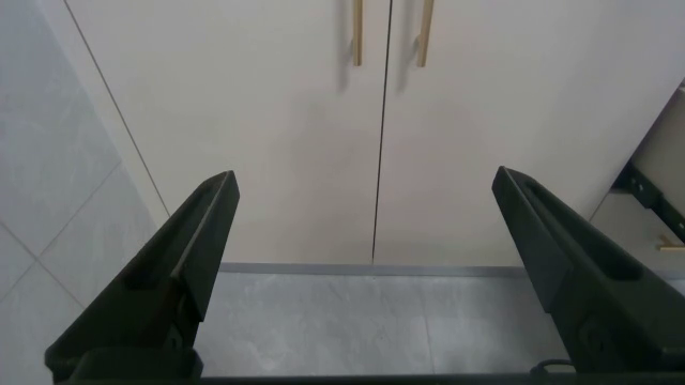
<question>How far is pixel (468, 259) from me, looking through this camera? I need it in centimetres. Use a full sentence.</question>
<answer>The distance from the camera to pixel (468, 259) is 80.2 centimeters.</answer>
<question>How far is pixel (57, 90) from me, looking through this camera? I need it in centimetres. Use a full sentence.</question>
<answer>The distance from the camera to pixel (57, 90) is 45.2 centimeters.</answer>
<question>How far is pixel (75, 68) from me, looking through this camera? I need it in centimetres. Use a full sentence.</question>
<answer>The distance from the camera to pixel (75, 68) is 47.6 centimeters.</answer>
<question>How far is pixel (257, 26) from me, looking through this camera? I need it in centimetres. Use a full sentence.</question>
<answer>The distance from the camera to pixel (257, 26) is 44.5 centimeters.</answer>
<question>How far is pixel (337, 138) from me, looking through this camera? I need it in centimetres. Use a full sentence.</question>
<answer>The distance from the camera to pixel (337, 138) is 56.6 centimeters.</answer>
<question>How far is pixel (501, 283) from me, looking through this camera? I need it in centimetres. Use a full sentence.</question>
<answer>The distance from the camera to pixel (501, 283) is 89.8 centimeters.</answer>
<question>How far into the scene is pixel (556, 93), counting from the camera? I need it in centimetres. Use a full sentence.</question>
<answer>Pixel (556, 93) has a depth from the camera of 51.1 centimeters.</answer>
